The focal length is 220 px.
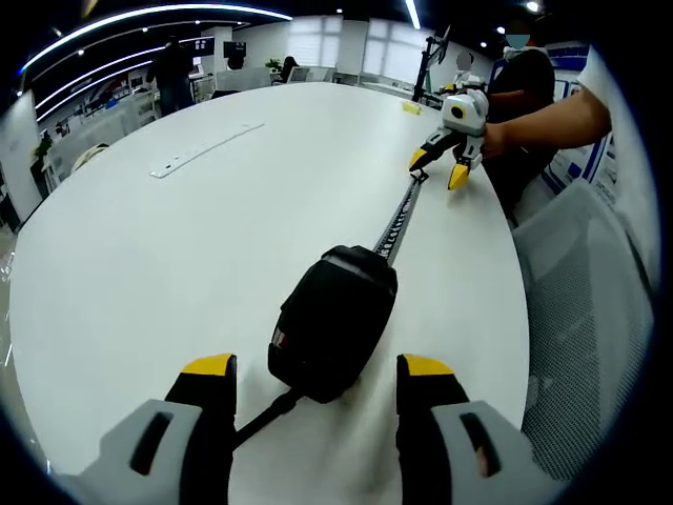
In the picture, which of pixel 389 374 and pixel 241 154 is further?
pixel 241 154

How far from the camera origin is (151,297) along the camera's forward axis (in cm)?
15.3

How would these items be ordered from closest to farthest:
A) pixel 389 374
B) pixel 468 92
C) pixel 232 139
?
pixel 389 374
pixel 468 92
pixel 232 139

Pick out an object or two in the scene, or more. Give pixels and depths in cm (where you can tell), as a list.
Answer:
- grey mesh chair (590, 315)
- case (333, 322): 8.5 cm

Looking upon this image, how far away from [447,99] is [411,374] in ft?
1.315

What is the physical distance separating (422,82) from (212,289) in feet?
8.233

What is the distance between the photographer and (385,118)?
2.132ft

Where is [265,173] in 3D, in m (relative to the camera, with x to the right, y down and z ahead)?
(-0.091, -0.121, 0.297)

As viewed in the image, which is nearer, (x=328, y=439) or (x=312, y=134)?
(x=328, y=439)

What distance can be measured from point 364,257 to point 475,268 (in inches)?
7.78

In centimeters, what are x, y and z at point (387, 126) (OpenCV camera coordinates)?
(17.8, -39.0, 56.8)

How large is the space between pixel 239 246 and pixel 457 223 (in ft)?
0.936

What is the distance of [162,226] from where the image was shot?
8.22 inches

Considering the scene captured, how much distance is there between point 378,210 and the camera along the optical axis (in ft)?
0.871

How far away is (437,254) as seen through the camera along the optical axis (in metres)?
0.230

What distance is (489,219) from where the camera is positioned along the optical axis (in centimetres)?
30.6

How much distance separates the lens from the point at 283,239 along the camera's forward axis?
8.51 inches

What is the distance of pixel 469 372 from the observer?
143 millimetres
